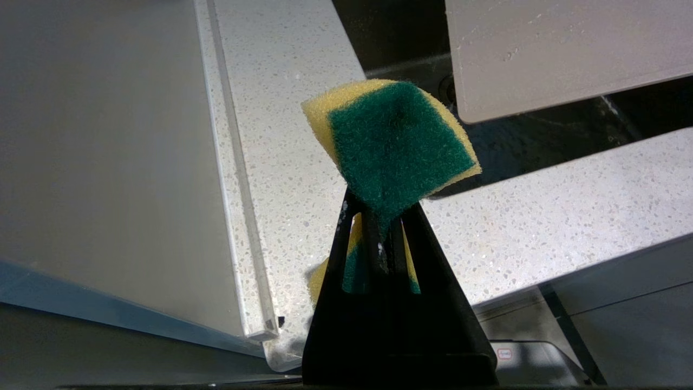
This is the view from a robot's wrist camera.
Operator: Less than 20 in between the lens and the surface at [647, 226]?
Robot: yes
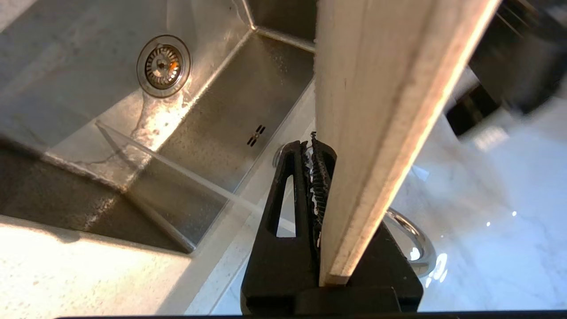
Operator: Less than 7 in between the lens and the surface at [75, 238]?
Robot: no
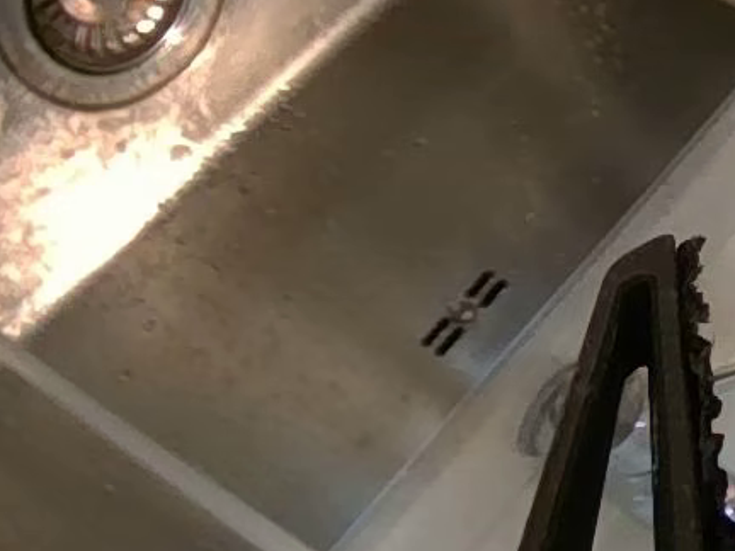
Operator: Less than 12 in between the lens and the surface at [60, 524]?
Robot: no
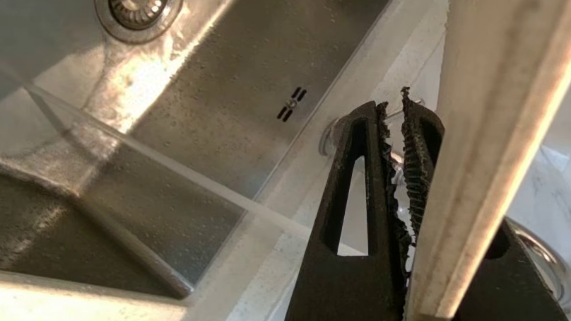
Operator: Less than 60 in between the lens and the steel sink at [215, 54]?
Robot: yes
